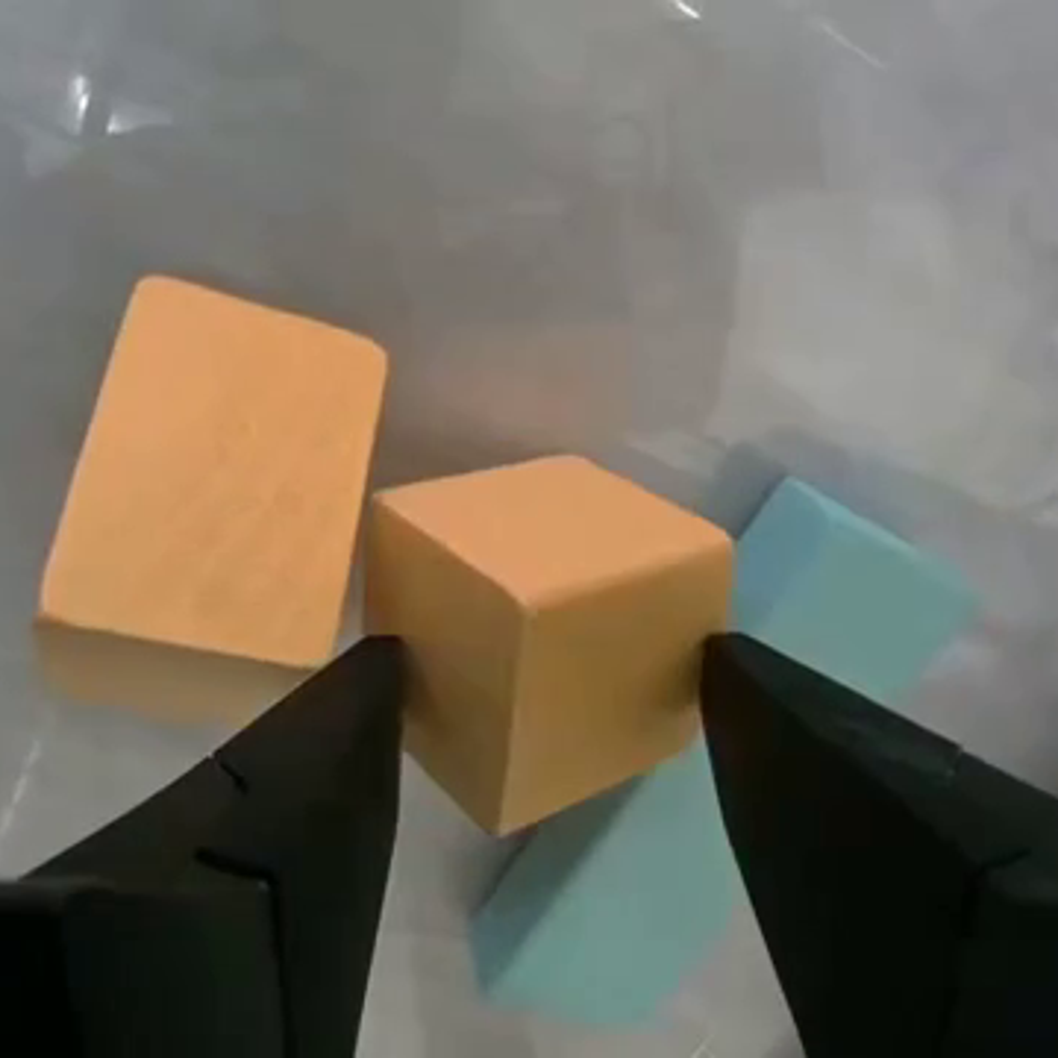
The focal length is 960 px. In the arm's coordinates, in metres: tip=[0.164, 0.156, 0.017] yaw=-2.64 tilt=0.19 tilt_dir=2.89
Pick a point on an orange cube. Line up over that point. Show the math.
Orange cube: pixel (545, 615)
Going straight down, the gripper lands at: (578, 688)
Offset right in the picture: about -0.007 m
Offset up in the picture: about 0.016 m
Picture right, in the arm's axes = (cos(yaw), sin(yaw)) = (cos(-2.64), sin(-2.64)) = (-0.877, -0.481)
Picture up, in the arm's axes = (-sin(yaw), cos(yaw)) = (0.481, -0.877)
Move = offset right * picture right + offset up * picture up = -0.007 * (-0.877, -0.481) + 0.016 * (0.481, -0.877) = (0.014, -0.011) m
Target = tip + move = (0.164, 0.156) + (0.014, -0.011) = (0.178, 0.145) m
Distance to move = sqrt(0.014^2 + (-0.011)^2) = 0.018 m
Lined up already (within 0.02 m)? 0.018 < 0.02, so yes
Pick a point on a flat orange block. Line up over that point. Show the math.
Flat orange block: pixel (213, 468)
Going straight down, the gripper lands at: (578, 688)
Offset right in the picture: about -0.039 m
Offset up in the picture: about 0.027 m
Picture right, in the arm's axes = (cos(yaw), sin(yaw)) = (cos(-2.64), sin(-2.64)) = (-0.877, -0.481)
Picture up, in the arm's axes = (-sin(yaw), cos(yaw)) = (0.481, -0.877)
Move = offset right * picture right + offset up * picture up = -0.039 * (-0.877, -0.481) + 0.027 * (0.481, -0.877) = (0.047, -0.005) m
Target = tip + move = (0.164, 0.156) + (0.047, -0.005) = (0.211, 0.151) m
Distance to move = sqrt(0.047^2 + (-0.005)^2) = 0.047 m
Lined up already (within 0.02 m)? 0.047 >= 0.02, so no
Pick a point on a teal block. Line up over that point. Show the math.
Teal block: pixel (841, 574)
Going straight down, the gripper lands at: (578, 688)
Offset right in the picture: about 0.039 m
Offset up in the picture: about 0.001 m
Picture right, in the arm's axes = (cos(yaw), sin(yaw)) = (cos(-2.64), sin(-2.64)) = (-0.877, -0.481)
Picture up, in the arm's axes = (-sin(yaw), cos(yaw)) = (0.481, -0.877)
Move = offset right * picture right + offset up * picture up = 0.039 * (-0.877, -0.481) + 0.001 * (0.481, -0.877) = (-0.034, -0.020) m
Target = tip + move = (0.164, 0.156) + (-0.034, -0.020) = (0.130, 0.136) m
Distance to move = sqrt((-0.034)^2 + (-0.020)^2) = 0.039 m
Lined up already (within 0.02 m)? 0.039 >= 0.02, so no
